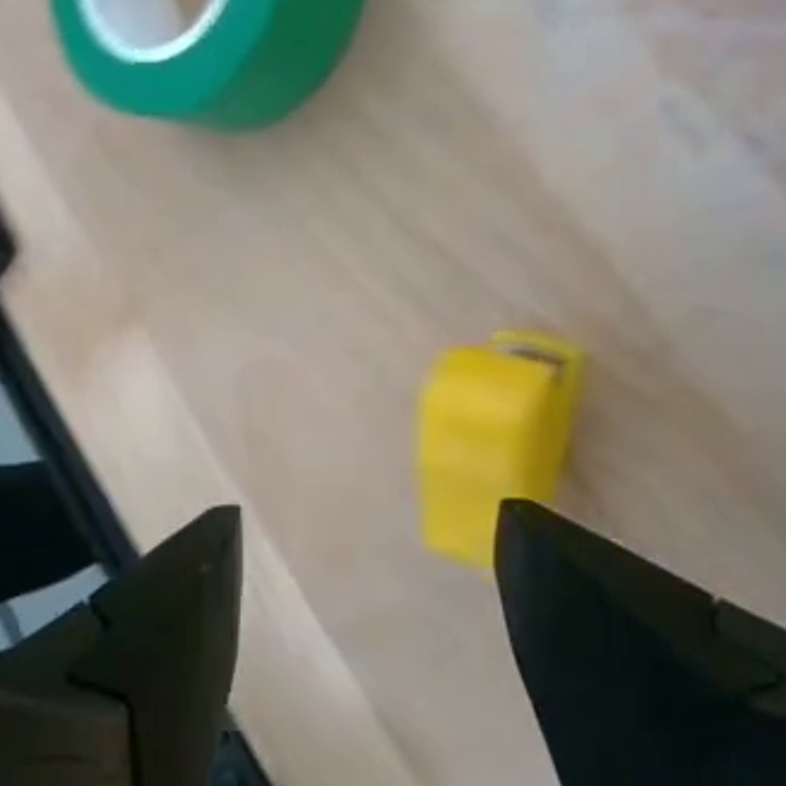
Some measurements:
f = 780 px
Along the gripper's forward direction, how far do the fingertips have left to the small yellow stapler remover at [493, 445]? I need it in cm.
1.1 centimeters
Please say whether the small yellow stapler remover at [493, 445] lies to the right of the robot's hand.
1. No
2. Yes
2. Yes
